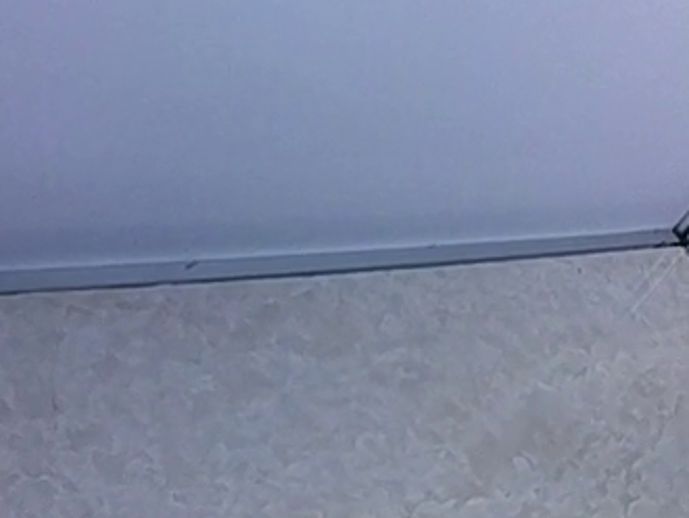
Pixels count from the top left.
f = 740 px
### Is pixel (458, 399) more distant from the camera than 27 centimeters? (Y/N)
Y

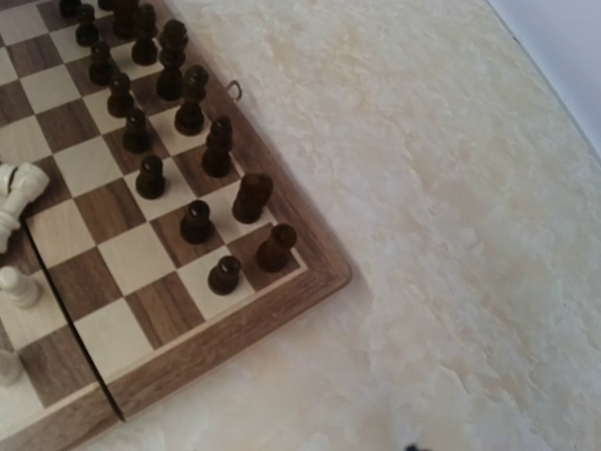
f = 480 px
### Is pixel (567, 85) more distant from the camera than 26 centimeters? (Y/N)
Y

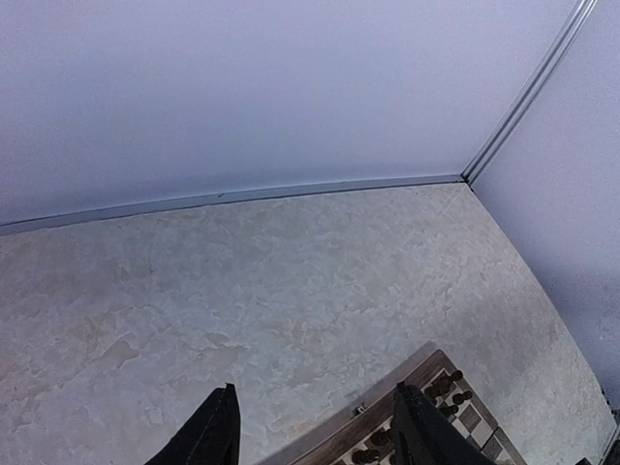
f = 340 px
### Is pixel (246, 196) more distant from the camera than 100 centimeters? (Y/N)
N

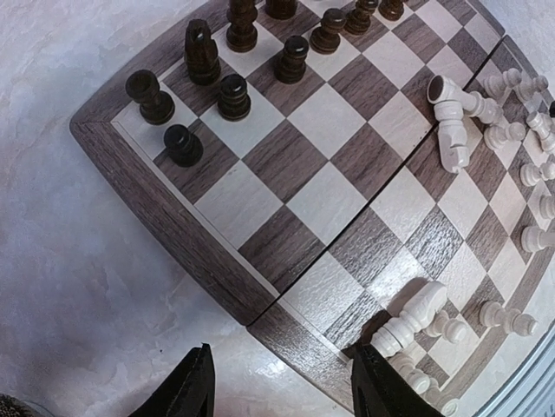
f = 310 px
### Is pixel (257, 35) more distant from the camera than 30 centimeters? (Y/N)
N

